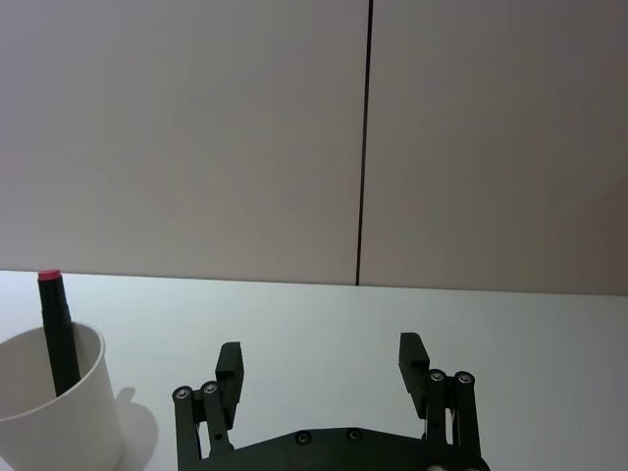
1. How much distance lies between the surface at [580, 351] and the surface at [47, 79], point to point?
About 680 mm, straight-line.
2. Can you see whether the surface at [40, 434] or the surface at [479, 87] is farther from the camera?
The surface at [479, 87], it's more distant.
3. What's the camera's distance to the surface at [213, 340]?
The surface at [213, 340] sits about 450 mm away.
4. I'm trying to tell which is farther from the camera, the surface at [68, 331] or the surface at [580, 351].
The surface at [580, 351], I'd say.
